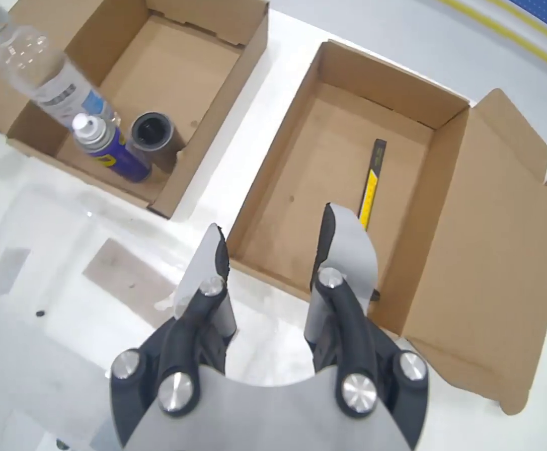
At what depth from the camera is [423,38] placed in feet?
4.57

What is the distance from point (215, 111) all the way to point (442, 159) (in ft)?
1.01

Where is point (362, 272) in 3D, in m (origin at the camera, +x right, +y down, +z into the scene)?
(0.035, 0.019, 0.095)

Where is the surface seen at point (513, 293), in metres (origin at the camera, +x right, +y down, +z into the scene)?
(0.324, 0.092, 0.305)

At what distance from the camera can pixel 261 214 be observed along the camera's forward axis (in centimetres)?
33.3

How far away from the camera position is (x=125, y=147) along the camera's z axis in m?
0.27

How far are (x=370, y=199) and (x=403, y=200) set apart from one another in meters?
0.05

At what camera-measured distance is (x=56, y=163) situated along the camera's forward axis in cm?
26.7

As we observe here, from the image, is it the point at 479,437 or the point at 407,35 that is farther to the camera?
the point at 407,35

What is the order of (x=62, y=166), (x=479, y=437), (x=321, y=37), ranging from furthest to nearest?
(x=321, y=37) > (x=479, y=437) > (x=62, y=166)

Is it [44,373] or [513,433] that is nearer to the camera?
[44,373]

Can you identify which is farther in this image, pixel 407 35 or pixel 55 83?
pixel 407 35

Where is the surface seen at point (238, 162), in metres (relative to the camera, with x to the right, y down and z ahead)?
(-0.049, -0.090, 0.346)

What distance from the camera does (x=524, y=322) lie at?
0.31 metres

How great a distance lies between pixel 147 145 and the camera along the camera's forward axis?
0.885 feet

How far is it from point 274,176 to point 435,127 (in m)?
0.26

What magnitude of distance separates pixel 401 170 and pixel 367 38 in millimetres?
1471

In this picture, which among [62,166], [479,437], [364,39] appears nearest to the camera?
[62,166]

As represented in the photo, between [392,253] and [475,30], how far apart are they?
2.05 m

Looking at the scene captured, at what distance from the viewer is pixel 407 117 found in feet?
1.20

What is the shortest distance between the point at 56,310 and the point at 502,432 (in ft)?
2.08

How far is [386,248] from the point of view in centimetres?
33.1

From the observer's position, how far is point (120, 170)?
11.37 inches
